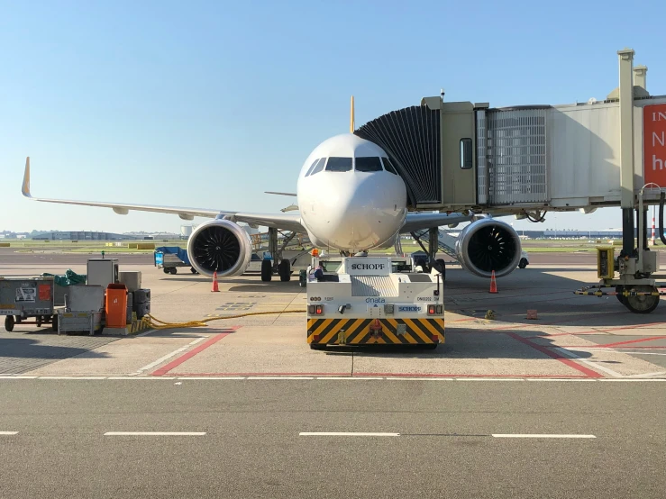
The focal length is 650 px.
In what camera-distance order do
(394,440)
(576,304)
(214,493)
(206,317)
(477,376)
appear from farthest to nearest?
(576,304), (206,317), (477,376), (394,440), (214,493)

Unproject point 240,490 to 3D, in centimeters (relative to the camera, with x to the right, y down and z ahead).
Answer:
(-64, 165, 447)

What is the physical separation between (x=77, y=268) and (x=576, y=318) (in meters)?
31.0

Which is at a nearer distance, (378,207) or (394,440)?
(394,440)

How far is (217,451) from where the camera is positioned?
17.4ft

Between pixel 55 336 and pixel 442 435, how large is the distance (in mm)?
8579

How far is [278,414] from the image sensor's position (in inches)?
255

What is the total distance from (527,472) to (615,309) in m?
13.4

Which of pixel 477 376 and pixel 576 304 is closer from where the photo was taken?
pixel 477 376

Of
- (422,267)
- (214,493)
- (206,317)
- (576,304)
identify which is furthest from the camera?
(576,304)

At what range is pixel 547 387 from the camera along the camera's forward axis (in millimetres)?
7742

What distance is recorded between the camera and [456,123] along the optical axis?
16.2 m

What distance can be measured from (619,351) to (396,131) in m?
8.16

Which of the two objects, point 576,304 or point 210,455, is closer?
point 210,455

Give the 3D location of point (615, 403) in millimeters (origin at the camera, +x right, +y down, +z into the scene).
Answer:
(2998, 1638, 6906)

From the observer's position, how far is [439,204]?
16156 mm

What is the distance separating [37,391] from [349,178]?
26.8ft

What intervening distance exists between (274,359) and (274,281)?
1752cm

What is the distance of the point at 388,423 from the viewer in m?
6.16

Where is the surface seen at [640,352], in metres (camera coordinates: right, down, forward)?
(4.83, 1.62, 10.24)

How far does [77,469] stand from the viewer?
16.0ft

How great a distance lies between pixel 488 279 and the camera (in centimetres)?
2870

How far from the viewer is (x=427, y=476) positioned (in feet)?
15.5
